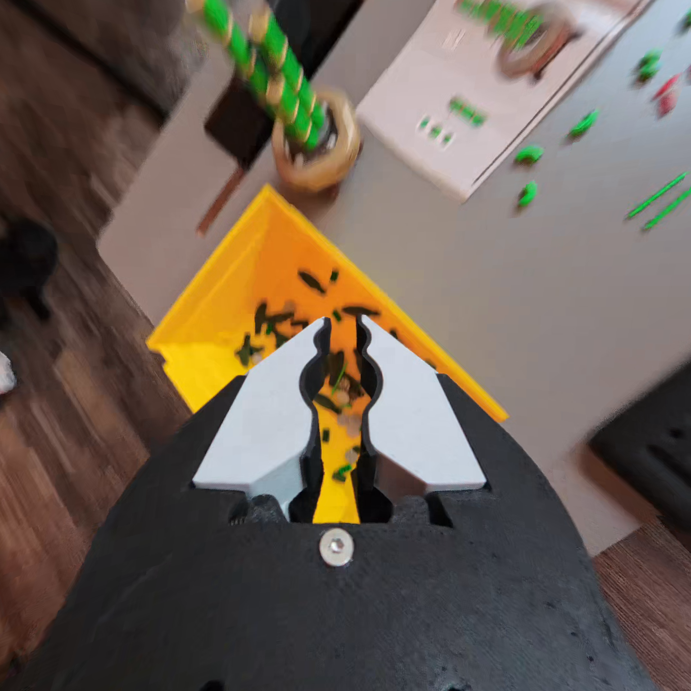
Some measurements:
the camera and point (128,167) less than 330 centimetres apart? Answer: yes
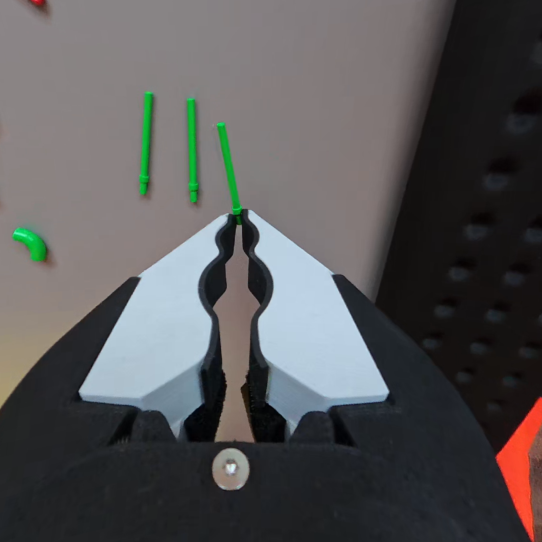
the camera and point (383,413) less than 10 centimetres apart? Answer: yes
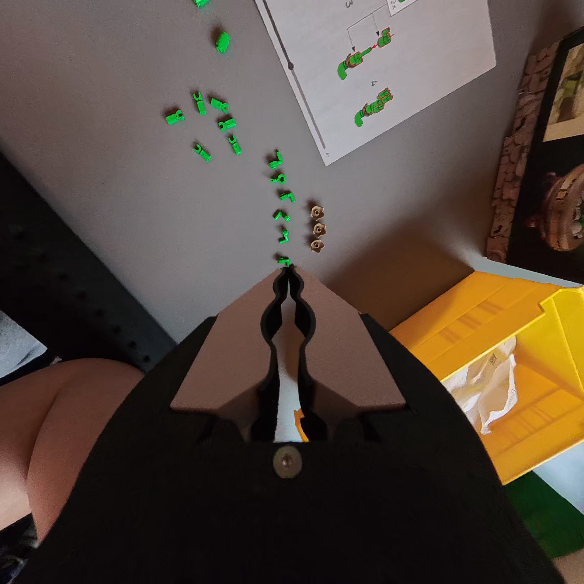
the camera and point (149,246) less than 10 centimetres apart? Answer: no
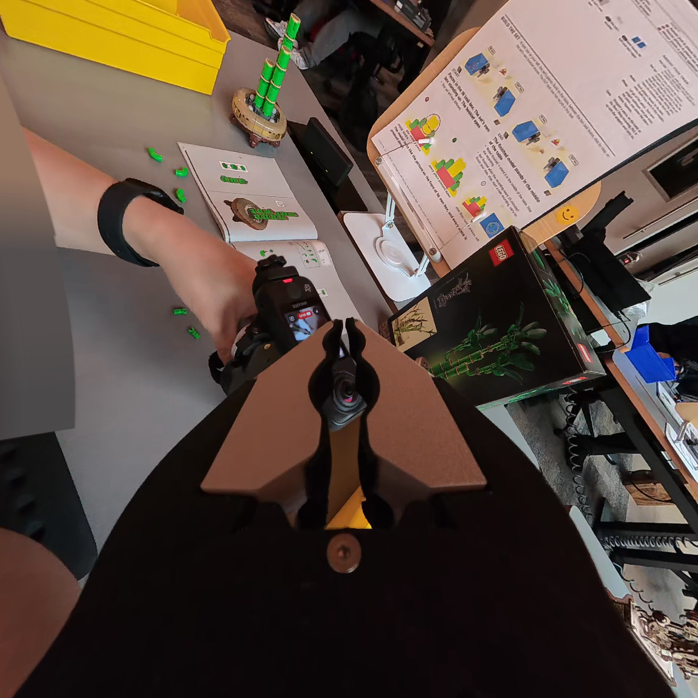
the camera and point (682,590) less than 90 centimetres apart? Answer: no
